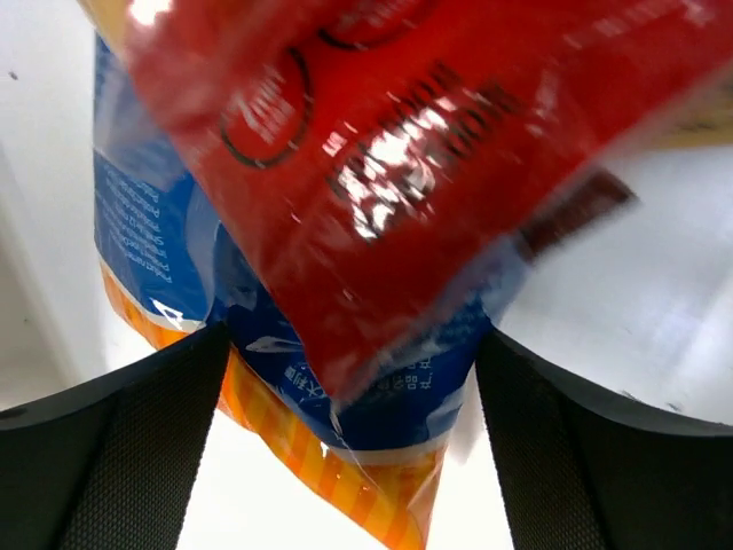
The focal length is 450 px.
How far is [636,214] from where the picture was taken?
0.137m

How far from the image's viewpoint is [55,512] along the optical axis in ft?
0.226

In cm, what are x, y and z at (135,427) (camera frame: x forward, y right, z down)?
(9.2, -4.7, 3.0)

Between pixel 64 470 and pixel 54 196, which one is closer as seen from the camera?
pixel 64 470

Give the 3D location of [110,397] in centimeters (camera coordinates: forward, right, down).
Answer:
(8.6, -4.9, 2.3)

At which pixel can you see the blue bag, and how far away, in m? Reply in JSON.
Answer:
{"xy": [378, 401], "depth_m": 0.121}

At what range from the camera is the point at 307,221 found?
0.099 metres

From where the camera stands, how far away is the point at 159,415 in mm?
102

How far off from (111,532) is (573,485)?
0.086m

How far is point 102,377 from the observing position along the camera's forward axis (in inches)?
3.87

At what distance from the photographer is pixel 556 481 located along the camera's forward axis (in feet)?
0.284

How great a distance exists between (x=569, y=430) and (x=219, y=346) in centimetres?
10.2

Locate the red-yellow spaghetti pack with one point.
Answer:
(389, 160)

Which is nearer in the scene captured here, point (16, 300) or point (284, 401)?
point (284, 401)

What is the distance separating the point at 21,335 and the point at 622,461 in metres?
0.359

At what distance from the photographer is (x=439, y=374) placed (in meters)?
0.123

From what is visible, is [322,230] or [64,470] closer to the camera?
[64,470]

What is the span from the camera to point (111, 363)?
0.906 feet
